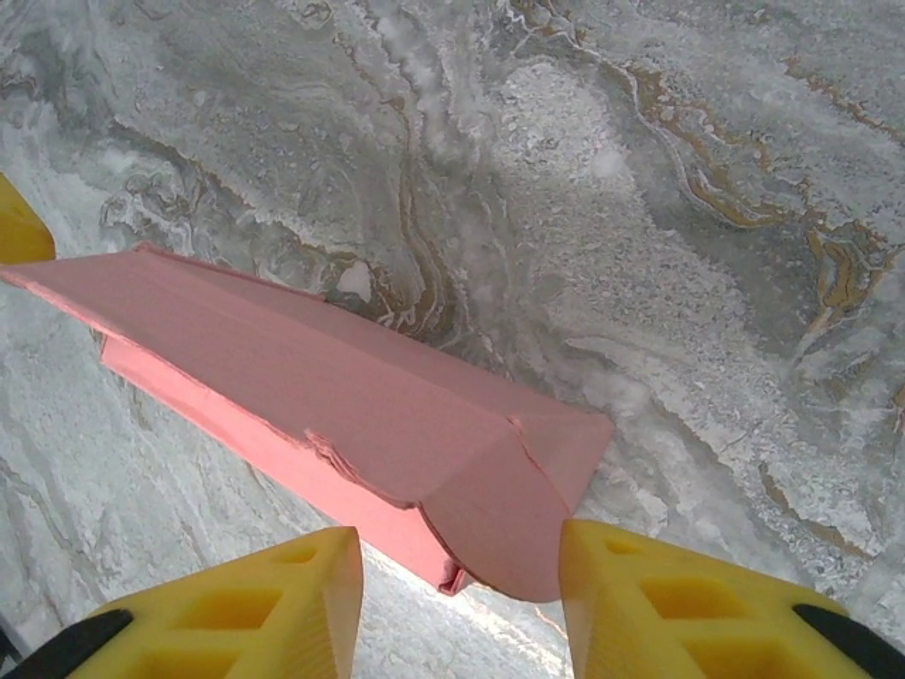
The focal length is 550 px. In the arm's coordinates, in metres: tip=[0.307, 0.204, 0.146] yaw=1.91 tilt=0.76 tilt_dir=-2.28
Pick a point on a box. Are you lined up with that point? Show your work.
Box: at (310, 389)
Spot straight below the gripper: (475, 543)
Offset right in the image ≈ -0.038 m
Offset up in the image ≈ 0.030 m
Image right, in the arm's axes = (cos(yaw), sin(yaw)) = (cos(1.91), sin(1.91)) = (-0.333, 0.943)
Image up, in the arm's axes = (-sin(yaw), cos(yaw)) = (-0.943, -0.333)
Move = offset right * image right + offset up * image up = -0.038 * (-0.333, 0.943) + 0.030 * (-0.943, -0.333) = (-0.016, -0.046) m
Target = tip + move = (0.307, 0.204) + (-0.016, -0.046) = (0.291, 0.158) m
Length of the move = sqrt((-0.016)^2 + (-0.046)^2) = 0.049 m
Lined up (within 0.02 m)? 0.049 >= 0.02, so no
